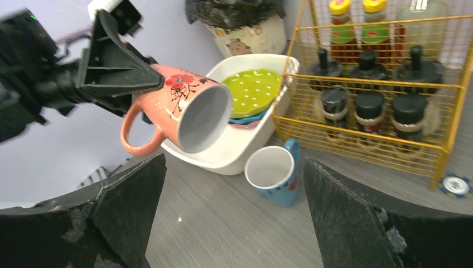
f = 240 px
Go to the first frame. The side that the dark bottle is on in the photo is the right.
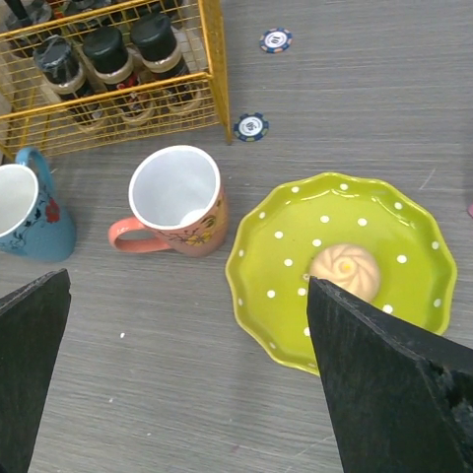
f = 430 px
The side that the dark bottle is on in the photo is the left.
